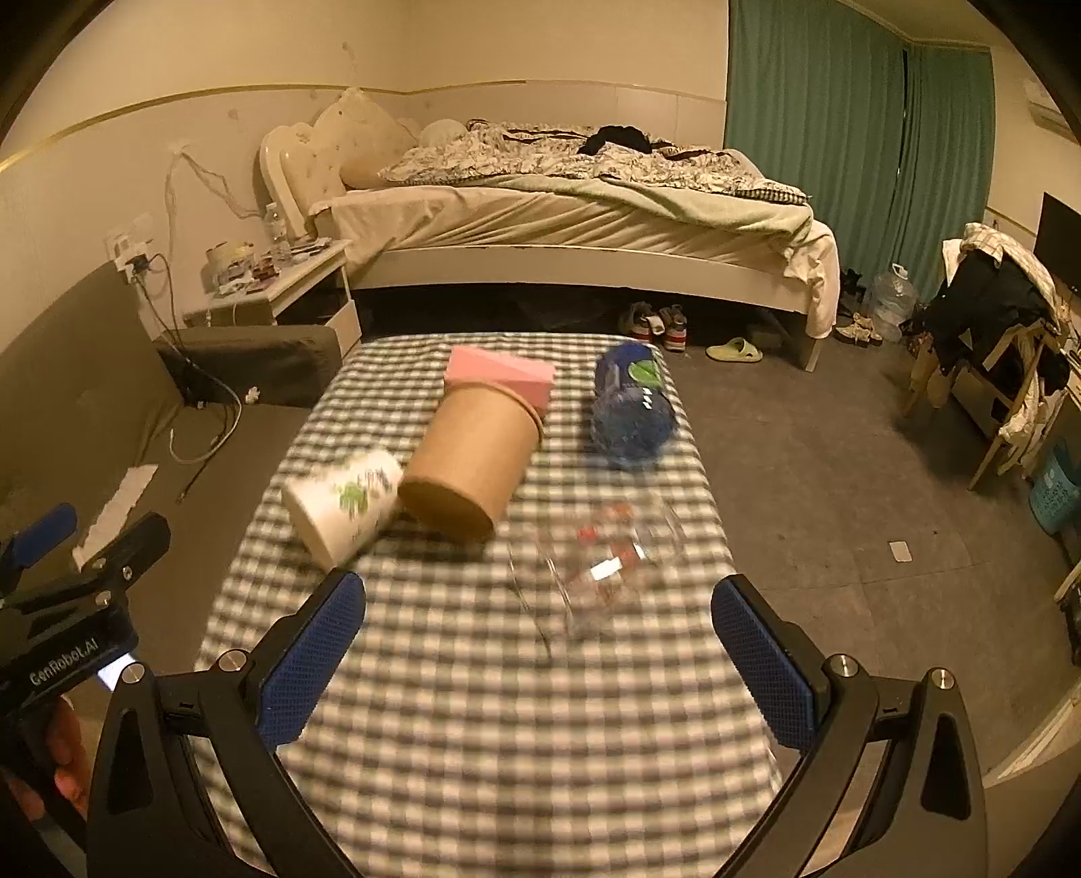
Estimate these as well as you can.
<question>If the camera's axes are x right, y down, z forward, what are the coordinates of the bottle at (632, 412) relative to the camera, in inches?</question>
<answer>(2.9, -1.3, 12.7)</answer>
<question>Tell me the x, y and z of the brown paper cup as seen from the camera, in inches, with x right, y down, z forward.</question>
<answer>(-1.9, 0.5, 10.0)</answer>
